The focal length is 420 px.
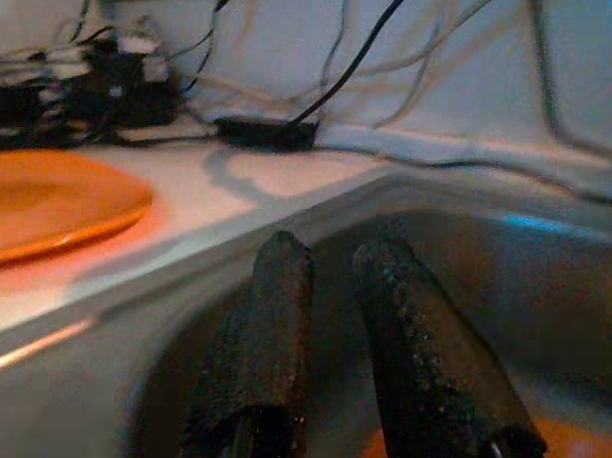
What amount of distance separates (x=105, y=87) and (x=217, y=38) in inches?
7.08

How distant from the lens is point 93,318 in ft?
0.607

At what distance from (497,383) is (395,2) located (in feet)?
1.288

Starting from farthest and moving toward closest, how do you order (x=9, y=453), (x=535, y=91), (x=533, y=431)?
(x=535, y=91), (x=9, y=453), (x=533, y=431)

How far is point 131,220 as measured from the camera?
0.281 m

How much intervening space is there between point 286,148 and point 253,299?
1.505ft

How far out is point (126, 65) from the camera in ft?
1.963

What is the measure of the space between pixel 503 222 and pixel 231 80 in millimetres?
433

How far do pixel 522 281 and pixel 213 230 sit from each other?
262mm

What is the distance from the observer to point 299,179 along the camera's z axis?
41.2cm

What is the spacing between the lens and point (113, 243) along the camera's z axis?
264 mm

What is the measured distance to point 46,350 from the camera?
0.540ft

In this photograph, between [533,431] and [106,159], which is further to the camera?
[106,159]

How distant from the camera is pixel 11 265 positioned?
0.230m

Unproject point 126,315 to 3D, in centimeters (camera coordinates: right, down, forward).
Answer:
(-8.3, 4.0, 19.0)

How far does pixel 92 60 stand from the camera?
0.603 metres

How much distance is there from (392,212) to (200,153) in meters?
0.263

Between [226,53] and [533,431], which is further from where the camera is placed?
[226,53]

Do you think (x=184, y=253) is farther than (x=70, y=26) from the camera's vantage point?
No

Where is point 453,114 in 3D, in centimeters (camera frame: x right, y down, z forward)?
(16.0, -12.5, 44.0)

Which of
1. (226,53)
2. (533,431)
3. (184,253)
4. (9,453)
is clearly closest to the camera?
(533,431)

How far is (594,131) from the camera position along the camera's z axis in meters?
0.368

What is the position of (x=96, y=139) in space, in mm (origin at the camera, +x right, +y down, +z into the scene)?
(-259, -110, 506)
